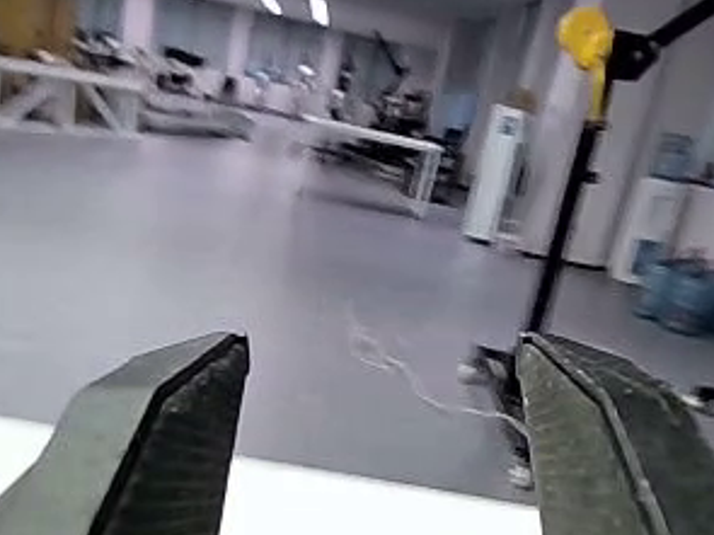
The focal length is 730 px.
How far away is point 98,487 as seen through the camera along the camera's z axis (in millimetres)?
64

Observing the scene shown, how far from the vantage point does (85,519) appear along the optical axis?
0.061 meters

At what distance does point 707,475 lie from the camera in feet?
0.206

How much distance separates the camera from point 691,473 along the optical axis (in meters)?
0.063

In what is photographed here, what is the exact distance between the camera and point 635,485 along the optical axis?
0.063 meters

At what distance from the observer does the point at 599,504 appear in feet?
0.228

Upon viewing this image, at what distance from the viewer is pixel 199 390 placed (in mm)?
81
